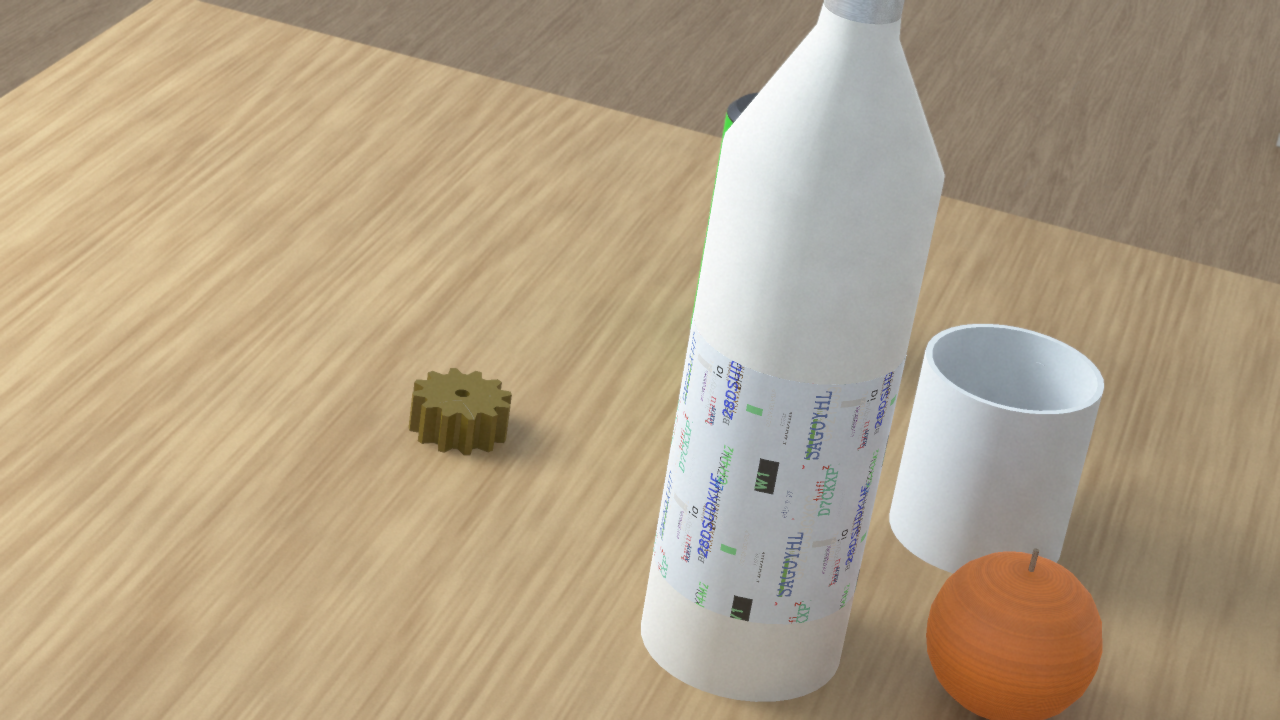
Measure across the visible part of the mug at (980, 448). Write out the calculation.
True span: about 8.1 cm
Edge pixels: (907, 432), (1081, 471)
Span in the image = sqrt((1081 - 907)^2 + (471 - 432)^2) = 178 px
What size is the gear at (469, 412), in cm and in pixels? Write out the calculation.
True span: about 4.6 cm
Edge pixels: (411, 405), (508, 417)
Span in the image = sqrt((508 - 411)^2 + (417 - 405)^2) = 98 px
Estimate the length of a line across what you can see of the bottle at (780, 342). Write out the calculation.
True span: about 8.6 cm
Edge pixels: (691, 327), (903, 364)
Span in the image = sqrt((903 - 691)^2 + (364 - 327)^2) = 215 px
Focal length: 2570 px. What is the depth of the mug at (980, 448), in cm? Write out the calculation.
Depth = focal length * true span / span in the image = 2570 * 8.1 / 178 = 116.9 cm
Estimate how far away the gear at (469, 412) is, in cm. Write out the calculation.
Depth = focal length * true span / span in the image = 2570 * 4.6 / 98 = 120.6 cm
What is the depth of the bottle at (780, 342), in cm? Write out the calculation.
Depth = focal length * true span / span in the image = 2570 * 8.6 / 215 = 102.8 cm
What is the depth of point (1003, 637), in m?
1.053
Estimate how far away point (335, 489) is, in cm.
117.9
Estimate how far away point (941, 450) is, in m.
1.170
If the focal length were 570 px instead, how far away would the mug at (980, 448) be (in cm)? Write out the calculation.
Depth = focal length * true span / span in the image = 570 * 8.1 / 178 = 25.9 cm
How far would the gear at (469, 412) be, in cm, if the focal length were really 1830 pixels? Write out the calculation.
Depth = focal length * true span / span in the image = 1830 * 4.6 / 98 = 85.9 cm
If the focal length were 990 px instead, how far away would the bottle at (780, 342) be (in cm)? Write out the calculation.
Depth = focal length * true span / span in the image = 990 * 8.6 / 215 = 39.6 cm
